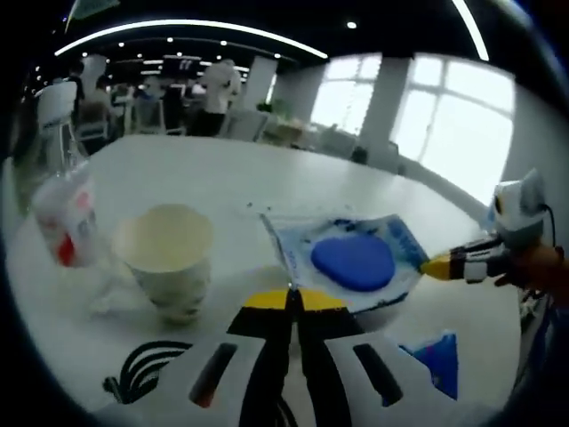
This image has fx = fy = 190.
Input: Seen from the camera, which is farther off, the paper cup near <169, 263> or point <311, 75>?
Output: Point <311, 75> is further away.
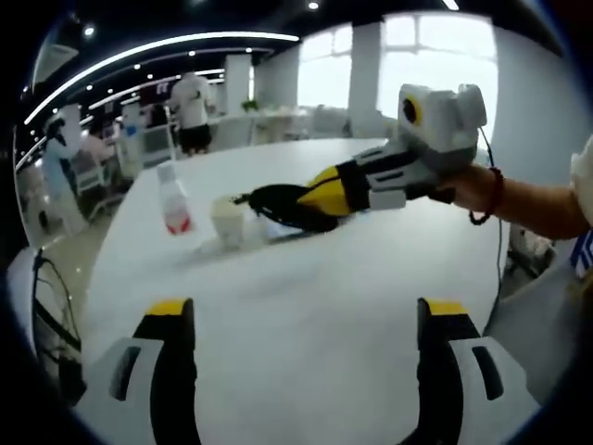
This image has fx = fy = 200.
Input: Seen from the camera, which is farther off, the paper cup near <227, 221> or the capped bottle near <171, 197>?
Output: The paper cup is further away.
